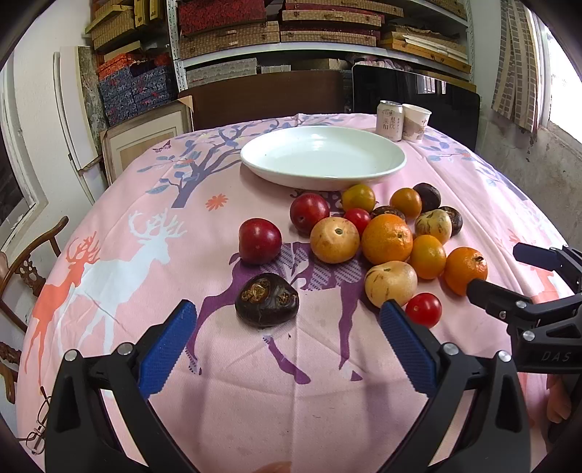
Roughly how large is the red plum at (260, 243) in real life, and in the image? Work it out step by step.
Real span: about 4.1 cm
Opposite edges: (259, 218), (261, 264)
Span in the image = sqrt((261 - 259)^2 + (264 - 218)^2) = 46 px
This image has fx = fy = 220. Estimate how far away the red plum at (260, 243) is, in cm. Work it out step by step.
Depth = focal length * real span / span in the image = 220 * 4.1 / 46 = 19.6 cm
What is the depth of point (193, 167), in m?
0.387
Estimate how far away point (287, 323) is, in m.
0.161
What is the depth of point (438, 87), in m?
0.866
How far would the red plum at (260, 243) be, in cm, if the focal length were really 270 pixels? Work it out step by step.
Depth = focal length * real span / span in the image = 270 * 4.1 / 46 = 24.1 cm
